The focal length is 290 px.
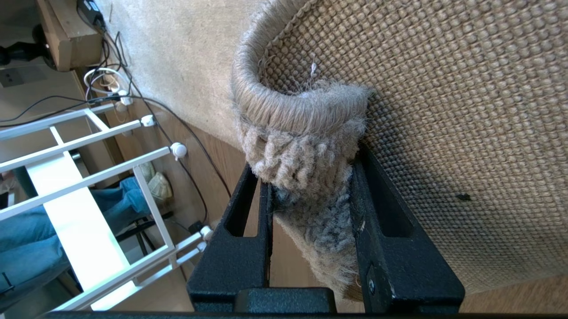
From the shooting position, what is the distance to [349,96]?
0.12m

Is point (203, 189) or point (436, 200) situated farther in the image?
point (203, 189)

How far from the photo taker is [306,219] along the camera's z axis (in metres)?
0.13

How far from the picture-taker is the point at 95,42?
1.16 metres

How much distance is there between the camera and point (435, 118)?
4.51 inches

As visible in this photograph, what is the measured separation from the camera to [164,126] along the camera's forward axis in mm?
1031

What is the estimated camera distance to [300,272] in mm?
711

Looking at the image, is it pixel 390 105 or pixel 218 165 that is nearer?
pixel 390 105

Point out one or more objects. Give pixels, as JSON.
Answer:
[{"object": "white rack", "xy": [88, 186]}]

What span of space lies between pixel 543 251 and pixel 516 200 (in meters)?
0.03

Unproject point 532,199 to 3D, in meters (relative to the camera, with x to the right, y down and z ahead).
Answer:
(0.098, 0.014, 0.114)

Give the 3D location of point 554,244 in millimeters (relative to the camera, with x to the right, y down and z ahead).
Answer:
(114, 34, 122)

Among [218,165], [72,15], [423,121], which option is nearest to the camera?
[423,121]

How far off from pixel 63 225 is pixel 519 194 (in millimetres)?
1264

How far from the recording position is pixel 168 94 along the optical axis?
0.82 metres

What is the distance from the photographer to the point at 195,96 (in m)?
0.66

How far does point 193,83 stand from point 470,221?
2.002ft

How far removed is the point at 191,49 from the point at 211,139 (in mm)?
230
